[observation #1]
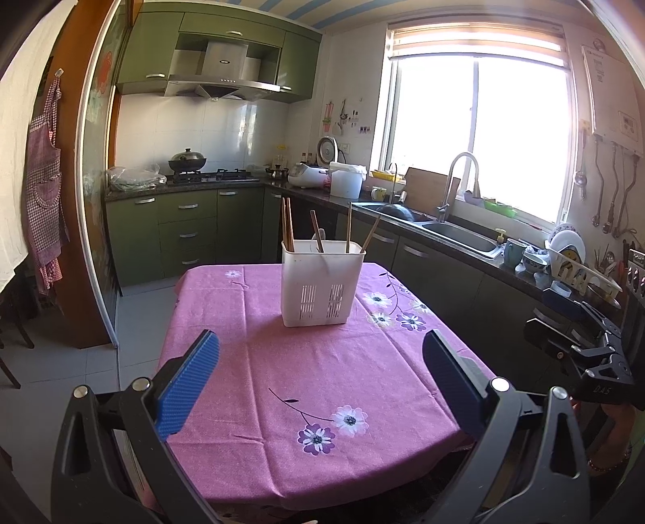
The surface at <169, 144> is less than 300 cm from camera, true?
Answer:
yes
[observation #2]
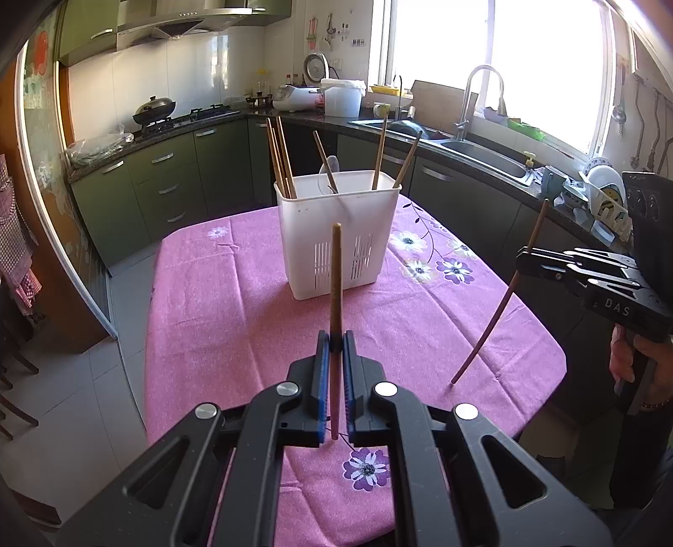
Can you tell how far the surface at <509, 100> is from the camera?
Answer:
88.9 cm
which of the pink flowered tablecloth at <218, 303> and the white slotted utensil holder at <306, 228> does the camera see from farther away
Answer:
the pink flowered tablecloth
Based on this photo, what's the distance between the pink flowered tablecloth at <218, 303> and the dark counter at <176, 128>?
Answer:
154.7 cm
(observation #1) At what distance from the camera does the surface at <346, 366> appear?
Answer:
39.2 cm
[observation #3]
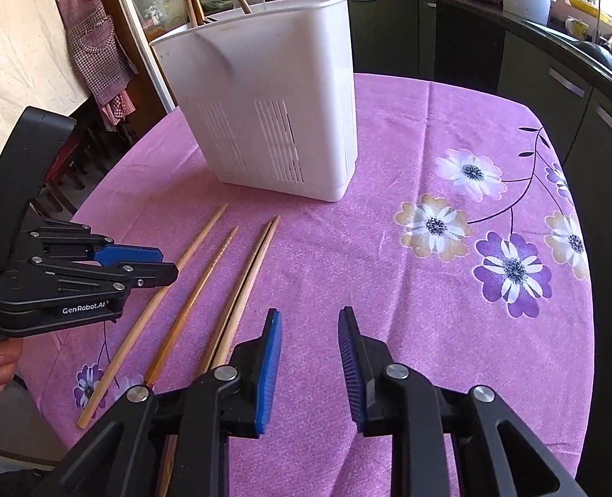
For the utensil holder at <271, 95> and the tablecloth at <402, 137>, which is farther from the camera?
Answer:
the tablecloth
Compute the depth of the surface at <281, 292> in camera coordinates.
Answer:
20.0 cm
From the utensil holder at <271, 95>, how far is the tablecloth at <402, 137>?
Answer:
17.1 cm
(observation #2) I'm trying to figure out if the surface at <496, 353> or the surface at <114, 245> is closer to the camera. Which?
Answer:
the surface at <496, 353>
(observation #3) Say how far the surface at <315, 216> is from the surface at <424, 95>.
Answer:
25.9 cm
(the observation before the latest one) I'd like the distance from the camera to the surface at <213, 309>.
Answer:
34.3 cm
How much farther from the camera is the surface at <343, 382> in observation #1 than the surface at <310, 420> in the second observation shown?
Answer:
29.0 cm
